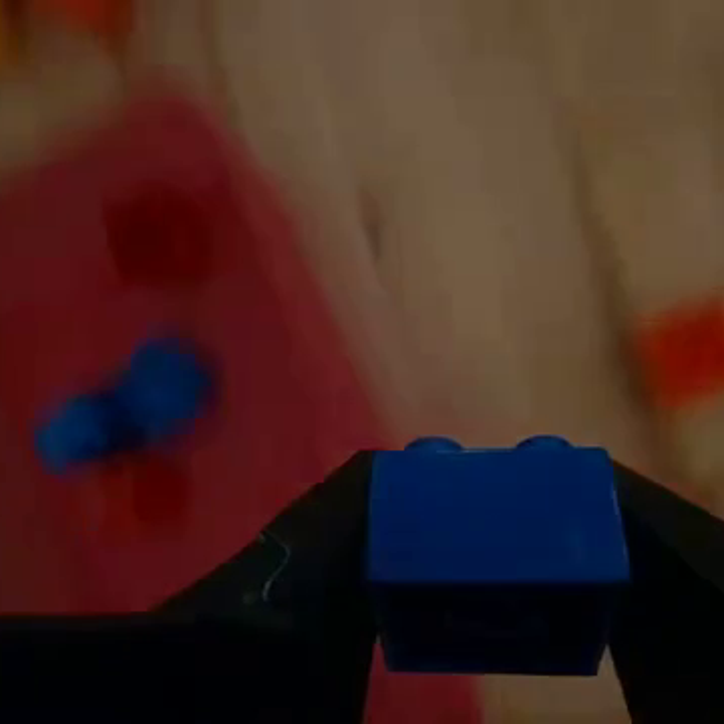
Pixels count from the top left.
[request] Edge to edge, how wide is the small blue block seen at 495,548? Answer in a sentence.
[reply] It measures about 3.0 cm.
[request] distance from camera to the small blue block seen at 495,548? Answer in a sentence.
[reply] It's 7.5 cm away.
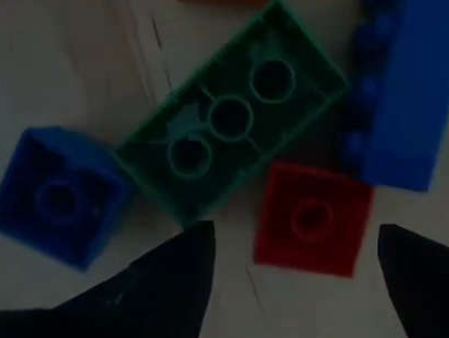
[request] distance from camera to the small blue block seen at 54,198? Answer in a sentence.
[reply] It's 10.6 cm away.
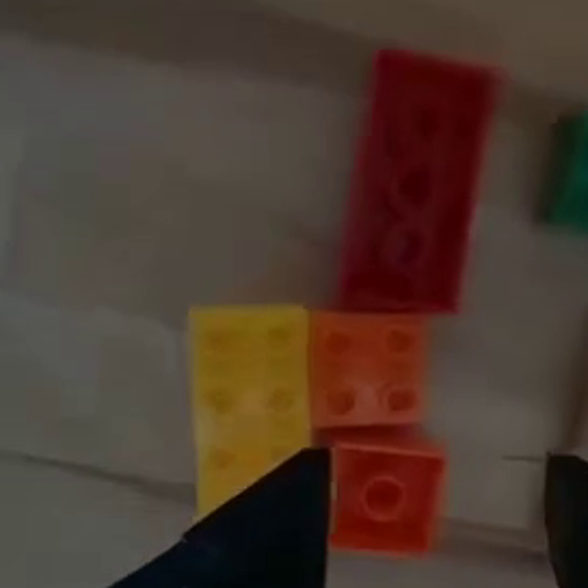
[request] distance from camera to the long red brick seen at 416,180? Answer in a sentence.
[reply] It's 18.3 cm away.
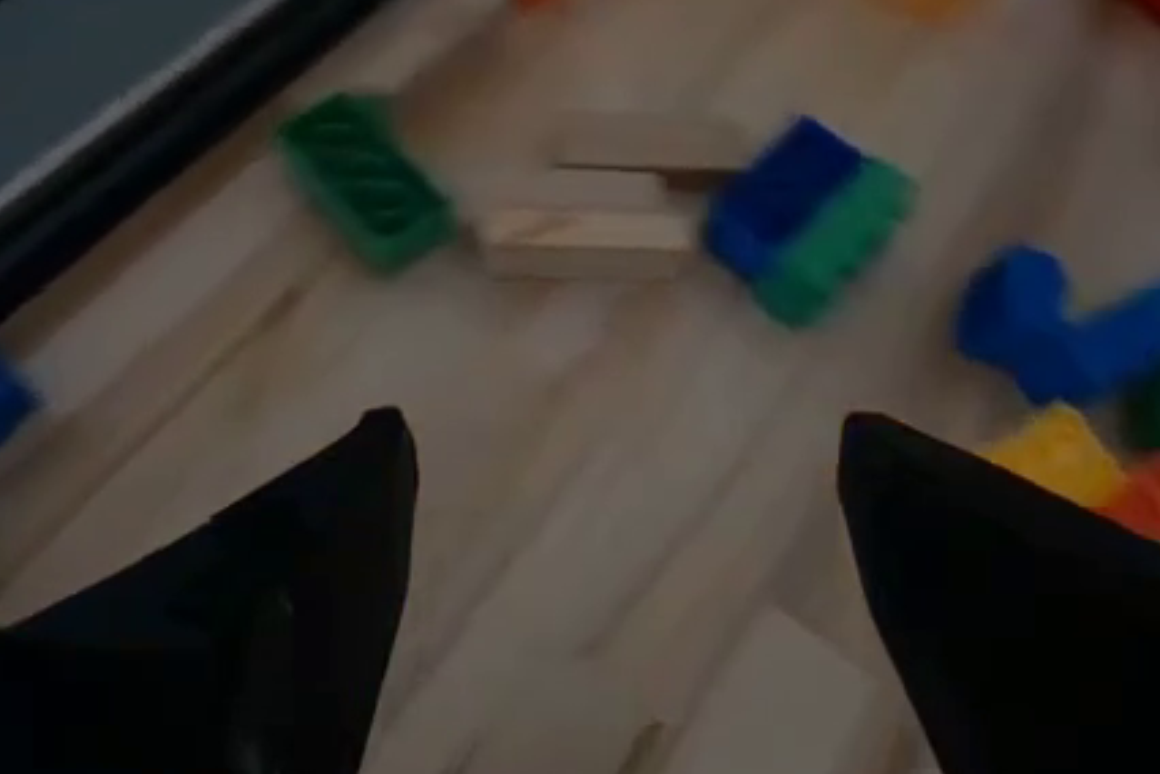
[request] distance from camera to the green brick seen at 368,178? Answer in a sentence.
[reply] It's 30.5 cm away.
